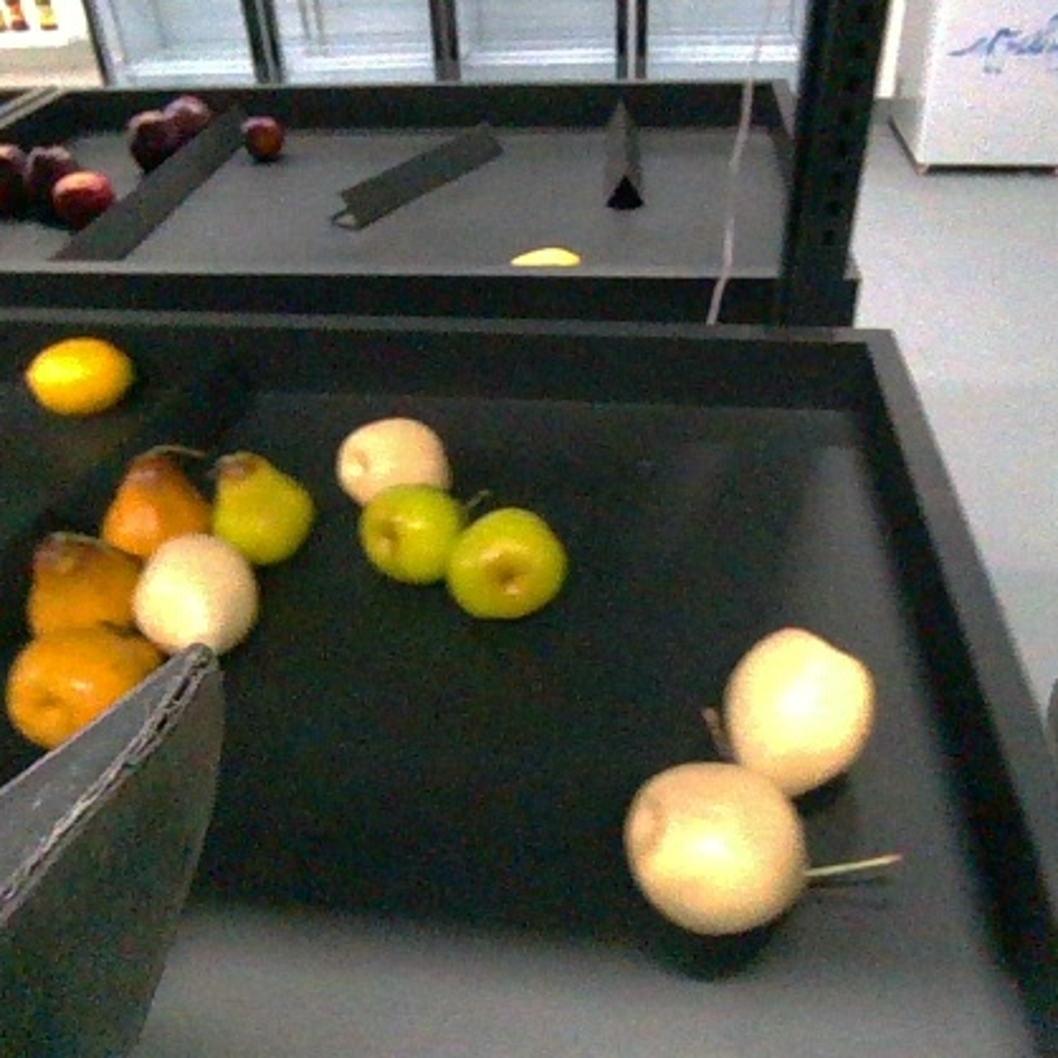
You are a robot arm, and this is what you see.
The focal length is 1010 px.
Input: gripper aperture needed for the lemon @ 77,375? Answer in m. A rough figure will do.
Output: Close to 0.09m.
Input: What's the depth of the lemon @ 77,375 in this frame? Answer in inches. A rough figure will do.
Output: It's 36in away.
